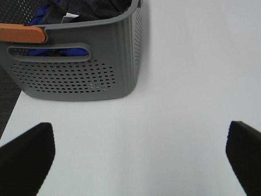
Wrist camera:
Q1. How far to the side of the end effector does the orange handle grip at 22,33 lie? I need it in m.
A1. left: 0.15 metres

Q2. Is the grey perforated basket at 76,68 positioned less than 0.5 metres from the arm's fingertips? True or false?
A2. true

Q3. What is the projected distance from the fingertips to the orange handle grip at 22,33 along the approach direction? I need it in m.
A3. 0.19 metres

